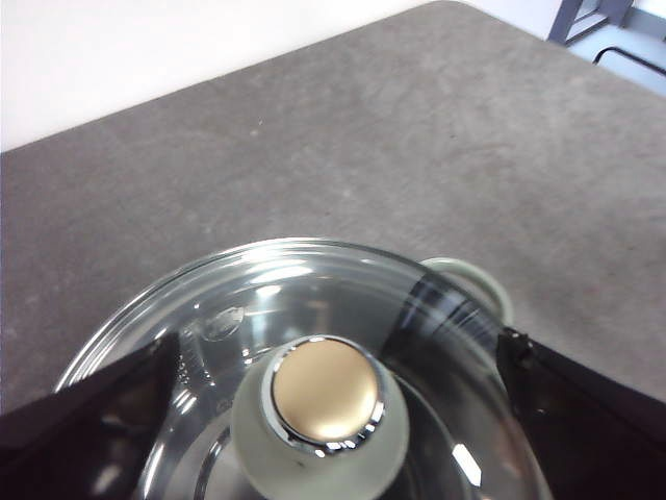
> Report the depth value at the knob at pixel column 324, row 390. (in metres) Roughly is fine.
Roughly 0.18 metres.
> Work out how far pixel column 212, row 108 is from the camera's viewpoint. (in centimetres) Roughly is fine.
Roughly 61 centimetres.
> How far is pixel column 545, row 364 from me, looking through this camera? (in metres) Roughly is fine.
Roughly 0.11 metres.
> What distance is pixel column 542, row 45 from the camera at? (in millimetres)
Roughly 812 millimetres.
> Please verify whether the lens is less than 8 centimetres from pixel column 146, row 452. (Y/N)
N.
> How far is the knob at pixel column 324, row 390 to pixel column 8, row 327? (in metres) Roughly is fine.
Roughly 0.34 metres.
